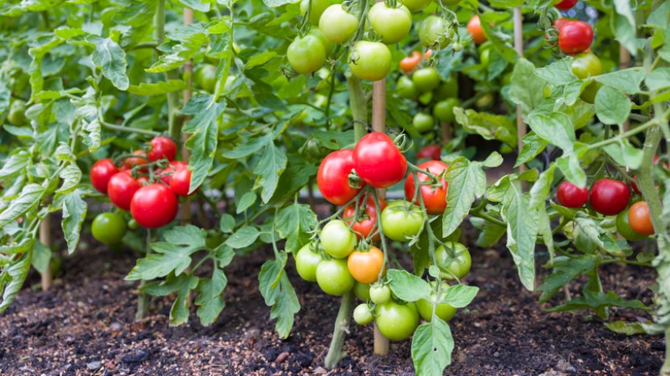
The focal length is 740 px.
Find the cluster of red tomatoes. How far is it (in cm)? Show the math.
Pixel: (145, 183)
Edge pixels: (94, 187), (190, 180)
Apparent span = √((190 − 94)² + (187 − 180)²) = 96 px
Real span ≈ 14.5 cm
Depth = focal length × real span ÷ apparent span = 740 × 14.5 ÷ 96 = 111.8 cm
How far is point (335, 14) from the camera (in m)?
0.84
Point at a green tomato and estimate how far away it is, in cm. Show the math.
Pixel: (396, 320)
Edge pixels: (374, 318), (418, 321)
Apparent span = √((418 − 374)² + (321 − 318)²) = 44 px
Real span ≈ 5.2 cm
Depth = focal length × real span ÷ apparent span = 740 × 5.2 ÷ 44 = 87.5 cm
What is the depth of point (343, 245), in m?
0.87
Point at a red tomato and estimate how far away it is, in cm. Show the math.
Pixel: (378, 161)
Edge pixels: (361, 138), (395, 182)
Apparent span = √((395 − 361)² + (182 − 138)²) = 56 px
Real span ≈ 6.5 cm
Depth = focal length × real span ÷ apparent span = 740 × 6.5 ÷ 56 = 85.9 cm
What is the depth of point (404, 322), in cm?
87.7
